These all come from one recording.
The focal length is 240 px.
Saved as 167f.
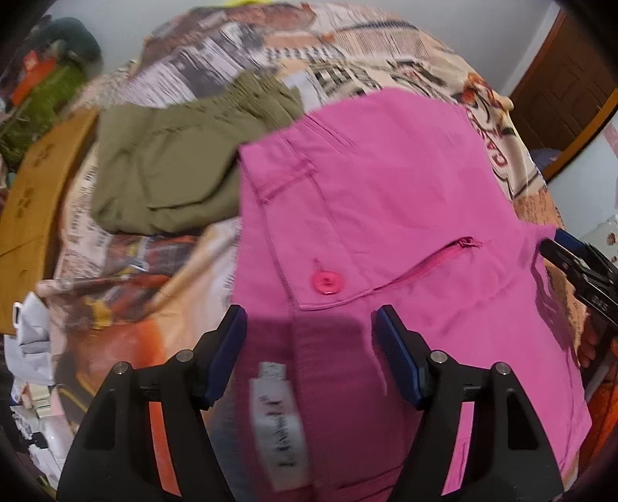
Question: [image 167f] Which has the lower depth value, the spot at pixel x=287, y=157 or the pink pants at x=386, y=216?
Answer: the pink pants at x=386, y=216

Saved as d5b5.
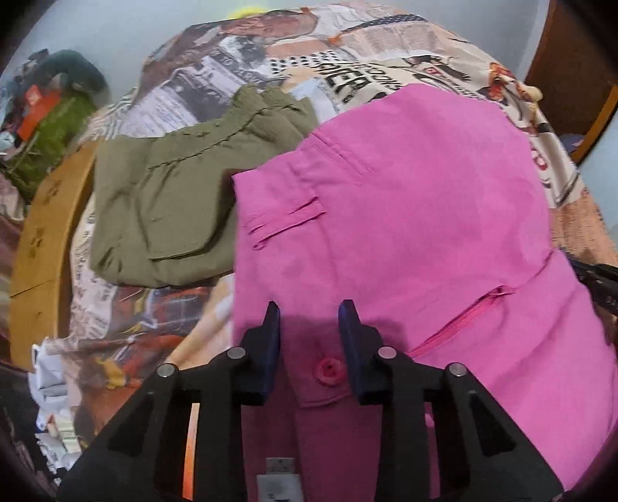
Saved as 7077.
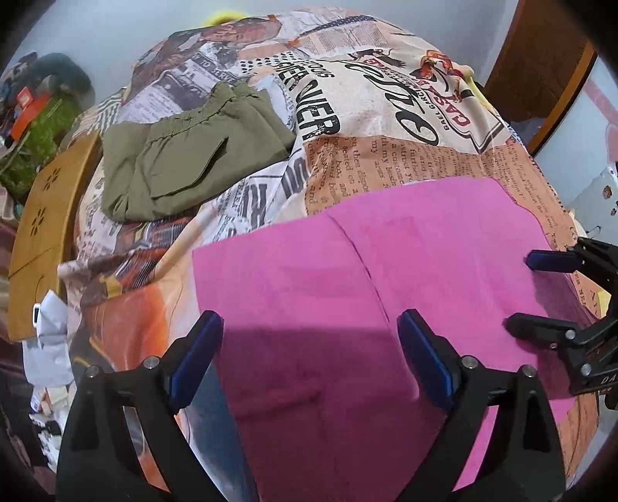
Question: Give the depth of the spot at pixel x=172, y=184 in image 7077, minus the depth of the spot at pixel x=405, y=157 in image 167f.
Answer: 67 mm

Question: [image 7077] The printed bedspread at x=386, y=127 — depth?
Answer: approx. 232 mm

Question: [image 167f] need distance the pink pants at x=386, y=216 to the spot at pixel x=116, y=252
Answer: approx. 250 mm

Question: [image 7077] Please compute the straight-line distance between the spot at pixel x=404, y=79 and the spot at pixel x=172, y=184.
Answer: approx. 372 mm

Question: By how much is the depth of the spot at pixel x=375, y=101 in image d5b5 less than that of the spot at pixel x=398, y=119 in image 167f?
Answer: 26 mm

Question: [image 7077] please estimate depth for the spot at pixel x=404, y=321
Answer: approx. 100 mm

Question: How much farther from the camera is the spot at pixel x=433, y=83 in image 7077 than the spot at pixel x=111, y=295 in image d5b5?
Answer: 143 mm

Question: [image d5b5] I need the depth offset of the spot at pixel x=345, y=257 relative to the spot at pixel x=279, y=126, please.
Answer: approx. -65 mm

